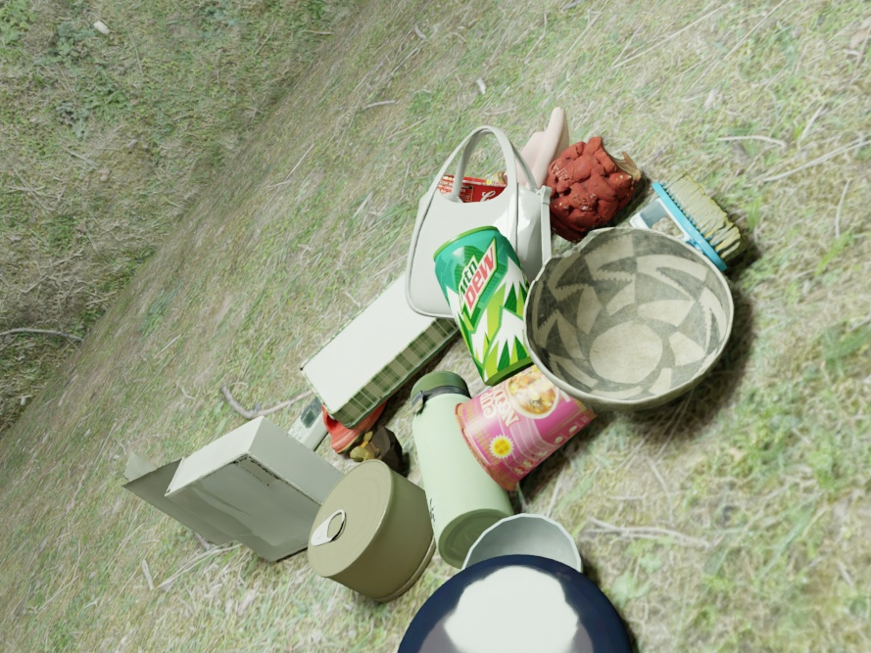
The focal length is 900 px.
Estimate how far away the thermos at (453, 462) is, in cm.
89.5
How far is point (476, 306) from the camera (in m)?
0.85
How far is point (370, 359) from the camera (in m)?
1.10
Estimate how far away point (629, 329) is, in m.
0.75
